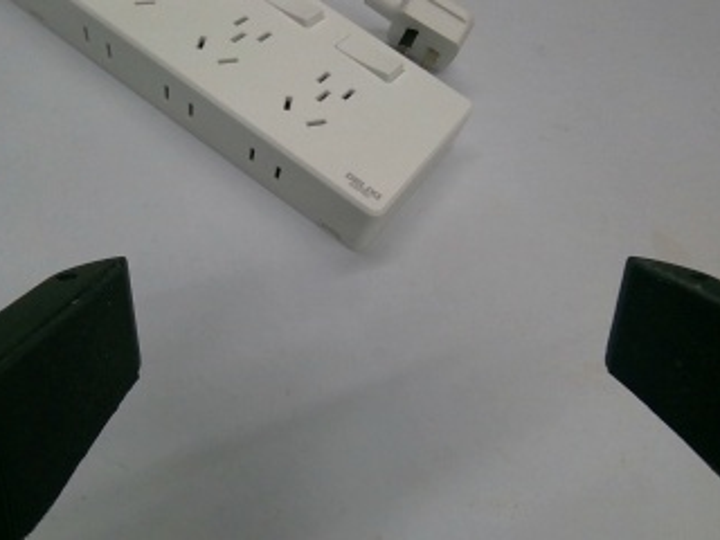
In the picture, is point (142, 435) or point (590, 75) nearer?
point (142, 435)

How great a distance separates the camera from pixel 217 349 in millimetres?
158

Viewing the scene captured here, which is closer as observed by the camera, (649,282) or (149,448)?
(649,282)

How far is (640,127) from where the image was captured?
289 millimetres

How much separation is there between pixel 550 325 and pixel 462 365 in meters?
0.046

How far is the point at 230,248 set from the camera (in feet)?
0.582

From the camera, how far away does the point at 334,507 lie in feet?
0.478

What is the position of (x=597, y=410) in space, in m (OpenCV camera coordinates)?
(0.090, 0.053, 0.188)

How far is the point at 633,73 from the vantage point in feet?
1.037

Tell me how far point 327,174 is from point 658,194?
191 mm

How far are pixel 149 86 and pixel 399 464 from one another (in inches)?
6.73

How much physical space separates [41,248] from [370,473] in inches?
5.14

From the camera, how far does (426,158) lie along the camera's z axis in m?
0.191

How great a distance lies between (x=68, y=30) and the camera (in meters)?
0.197

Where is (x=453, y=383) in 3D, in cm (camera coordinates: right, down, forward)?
(3.3, 4.1, 17.6)

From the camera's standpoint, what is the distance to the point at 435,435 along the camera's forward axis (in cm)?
16.5

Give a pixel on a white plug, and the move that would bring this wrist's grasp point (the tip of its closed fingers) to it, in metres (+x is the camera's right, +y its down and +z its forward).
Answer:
(421, 23), offset (0.023, -0.116, 0.115)

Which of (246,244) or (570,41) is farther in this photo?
(570,41)
